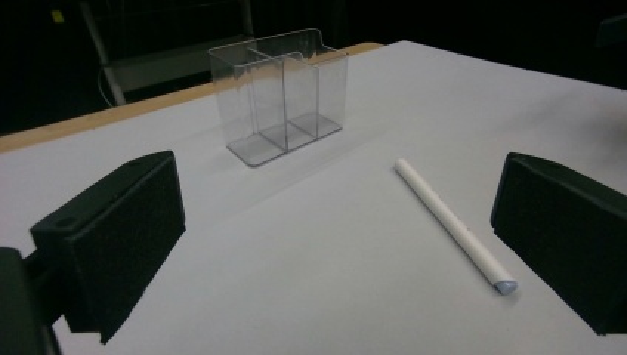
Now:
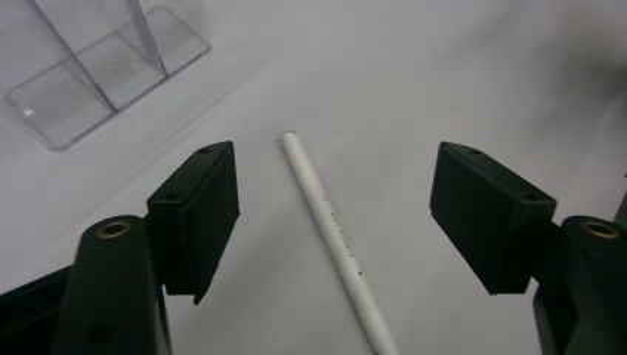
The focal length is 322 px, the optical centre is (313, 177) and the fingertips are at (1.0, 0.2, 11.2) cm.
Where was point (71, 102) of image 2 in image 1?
[262, 148]
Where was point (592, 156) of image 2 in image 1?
out of view
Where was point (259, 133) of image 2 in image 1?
[378, 164]
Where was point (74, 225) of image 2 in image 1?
[259, 202]
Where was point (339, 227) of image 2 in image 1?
[445, 204]
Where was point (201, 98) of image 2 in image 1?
[338, 150]
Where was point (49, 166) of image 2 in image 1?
[247, 174]
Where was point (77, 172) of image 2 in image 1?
[261, 179]
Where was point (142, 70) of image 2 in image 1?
[302, 136]
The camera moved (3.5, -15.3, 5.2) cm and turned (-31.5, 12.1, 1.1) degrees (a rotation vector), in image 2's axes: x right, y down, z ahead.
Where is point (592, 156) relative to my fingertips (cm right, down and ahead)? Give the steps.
In image 1: out of view, so can't triangulate
Depth ≈ 25.0 cm
Right of the camera ≈ 21.9 cm
Down from the camera ≈ -1.7 cm
From the fingertips = (right, down, depth) − fingertips = (21.9, -1.7, 25.0) − (1.0, 0.2, 11.2) = (20.9, -1.9, 13.8) cm
Between the fingers? no
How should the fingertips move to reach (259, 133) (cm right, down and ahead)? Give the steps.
In image 1: (378, 164)
Lens distortion: small
Without the rotation = (378, 164) rotated by (31.5, -12.1, -1.1) degrees = (311, -37)
Parallax in y = -37 − 133 = -170 px
Pixels from centre = -37 − 177 = -214 px
Depth = (focal length × move down − pixels from centre × move ahead) ÷ parallax = (322 × (-15.3) − (-214) × 5.2) ÷ (-170) = (-4926.6 − (-1112.8)) ÷ (-170) = -3813.8 ÷ (-170) = 22.4 cm
Right of the camera = (x − centre x) × depth ÷ focal length = (259 − 313) × 22.4 ÷ 322 = -3.8 cm
Down from the camera = (y − centre y) × depth ÷ focal length = (133 − 177) × 22.4 ÷ 322 = -3.1 cm
From the fingertips = (right, down, depth) − fingertips = (-3.8, -3.1, 22.4) − (1.0, 0.2, 11.2) = (-4.8, -3.3, 11.2) cm
Between the fingers? no
